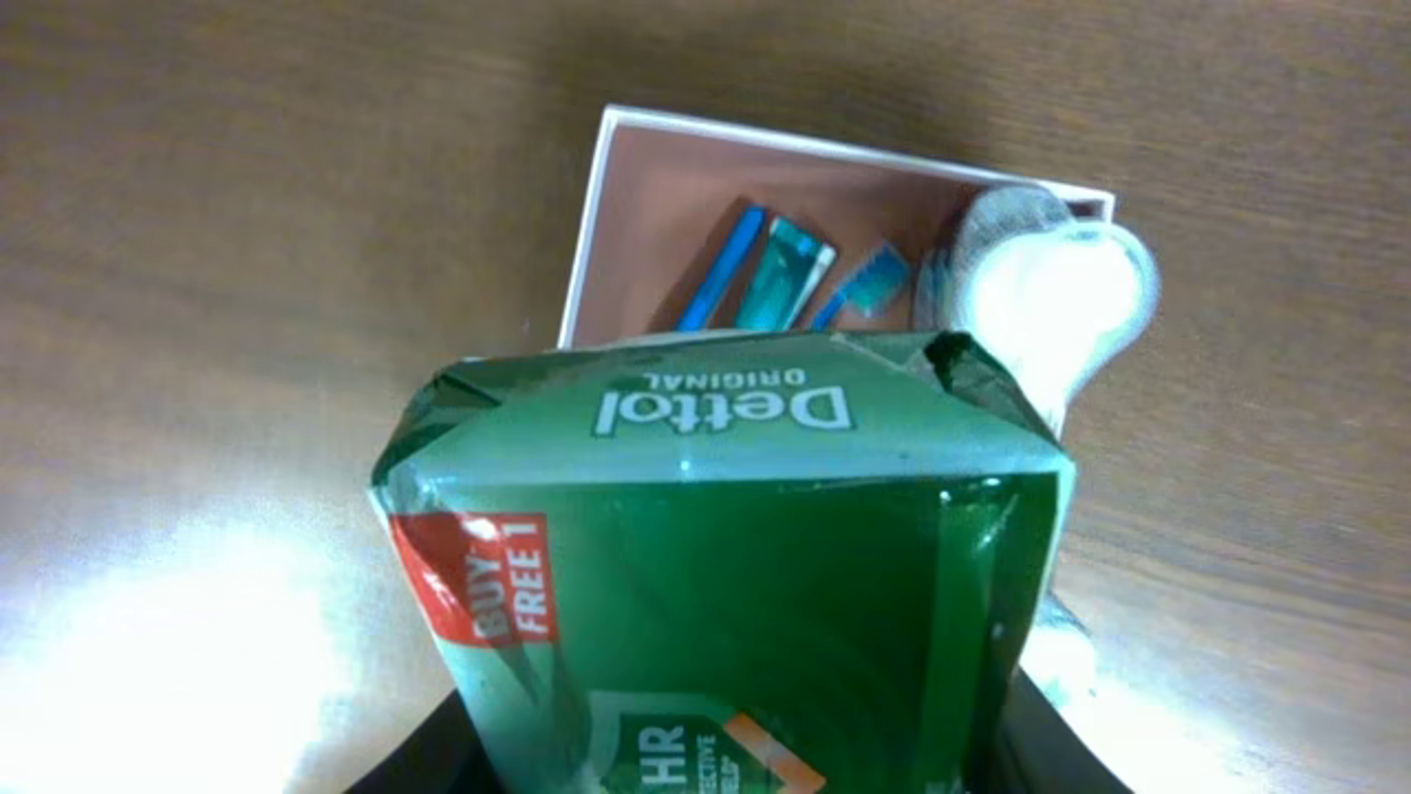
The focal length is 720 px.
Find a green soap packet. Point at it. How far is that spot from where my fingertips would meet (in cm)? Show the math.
Where the fingertips would meet: pixel (697, 657), depth ≈ 9.5 cm
Green soap packet: pixel (722, 528), depth ≈ 5.6 cm
Ahead = object depth − fingertip depth = 5.6 − 9.5 = -3.9 cm
Right of the fingertips ≈ 0.2 cm
Down from the fingertips ≈ -2.4 cm
Distance = √(ahead² + right² + down²) = √((-3.9)² + 0.2² + (-2.4)²) = 4.6 cm
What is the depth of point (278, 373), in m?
0.403
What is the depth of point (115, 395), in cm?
41.8
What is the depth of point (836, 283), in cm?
35.8
